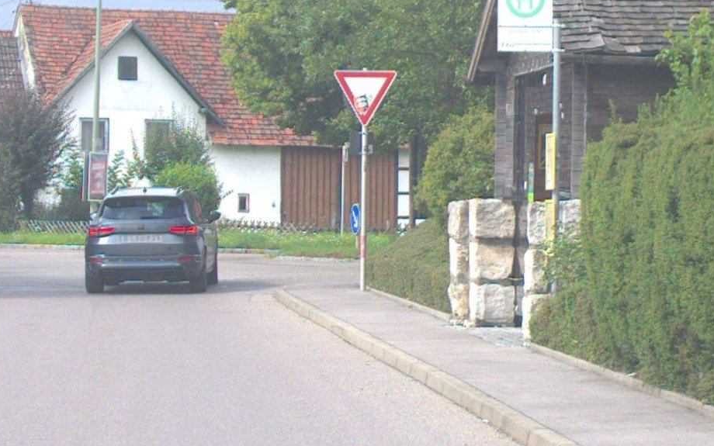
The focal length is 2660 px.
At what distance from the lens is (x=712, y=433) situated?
15.7 meters

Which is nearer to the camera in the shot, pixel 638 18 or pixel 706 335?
pixel 706 335

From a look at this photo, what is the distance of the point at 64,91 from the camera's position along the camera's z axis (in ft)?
251

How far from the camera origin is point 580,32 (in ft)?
73.7

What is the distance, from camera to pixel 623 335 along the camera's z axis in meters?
19.7

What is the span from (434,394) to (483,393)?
4.43 feet

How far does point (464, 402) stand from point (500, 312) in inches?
312

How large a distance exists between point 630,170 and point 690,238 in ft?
6.81

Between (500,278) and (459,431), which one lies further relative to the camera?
(500,278)

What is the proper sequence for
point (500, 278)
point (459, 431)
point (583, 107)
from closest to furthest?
point (459, 431), point (583, 107), point (500, 278)

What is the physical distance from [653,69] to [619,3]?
0.88 meters

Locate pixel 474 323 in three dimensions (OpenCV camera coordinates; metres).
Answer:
(1.24, 1.05, 28.00)

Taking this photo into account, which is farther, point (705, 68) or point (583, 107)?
point (583, 107)

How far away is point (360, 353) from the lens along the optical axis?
2530cm

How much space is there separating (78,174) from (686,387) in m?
58.6

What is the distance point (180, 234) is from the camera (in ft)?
128

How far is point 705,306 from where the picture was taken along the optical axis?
54.3 ft

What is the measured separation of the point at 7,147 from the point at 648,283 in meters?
59.3

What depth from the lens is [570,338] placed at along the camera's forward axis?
22405 millimetres

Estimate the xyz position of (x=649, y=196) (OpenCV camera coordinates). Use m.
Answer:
(2.00, -0.18, 18.21)

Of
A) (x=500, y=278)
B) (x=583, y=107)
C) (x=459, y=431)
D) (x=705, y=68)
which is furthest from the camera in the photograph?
(x=500, y=278)

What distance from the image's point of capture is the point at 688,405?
1744 cm

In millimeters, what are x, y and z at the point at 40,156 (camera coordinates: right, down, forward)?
(-8964, -1884, 75197)
